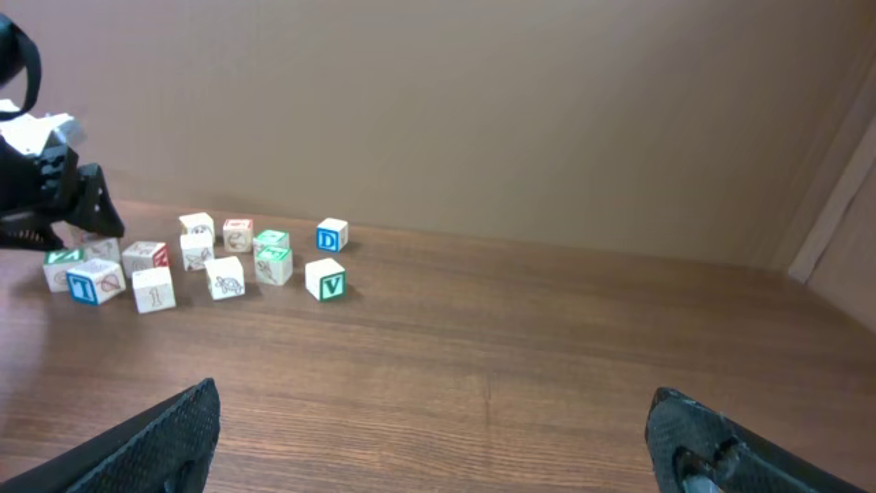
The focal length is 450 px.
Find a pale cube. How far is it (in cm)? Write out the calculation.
Location: (151, 281)
Edge pixels: (149, 268), (156, 310)
Size in the image = √((156 - 149)² + (310 - 268)²) = 43 px
Real size ≈ 3.9 cm
Depth = focal length · real size / size in the image = 450 · 3.9 / 43 = 40.8 cm
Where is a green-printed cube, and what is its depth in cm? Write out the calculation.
Location: (275, 258)
Edge pixels: (255, 265), (292, 265)
Size in the image = 292 - 255 = 37 px
Real size ≈ 3.7 cm
Depth = focal length · real size / size in the image = 450 · 3.7 / 37 = 45.0 cm
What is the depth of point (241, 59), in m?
0.54
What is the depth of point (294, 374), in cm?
35.2
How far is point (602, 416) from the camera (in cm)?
34.8
